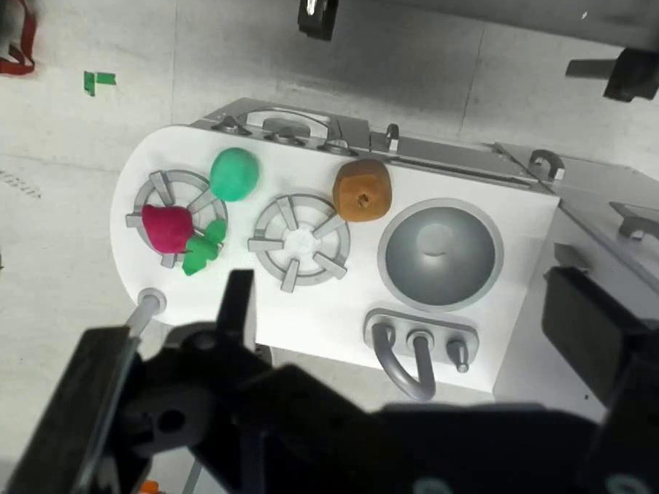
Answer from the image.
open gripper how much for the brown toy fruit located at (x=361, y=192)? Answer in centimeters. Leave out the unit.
7.6
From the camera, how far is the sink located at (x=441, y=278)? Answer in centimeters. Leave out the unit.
73.5
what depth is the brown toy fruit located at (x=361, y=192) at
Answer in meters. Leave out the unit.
0.646
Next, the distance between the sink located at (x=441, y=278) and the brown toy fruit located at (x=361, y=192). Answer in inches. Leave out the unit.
7.3
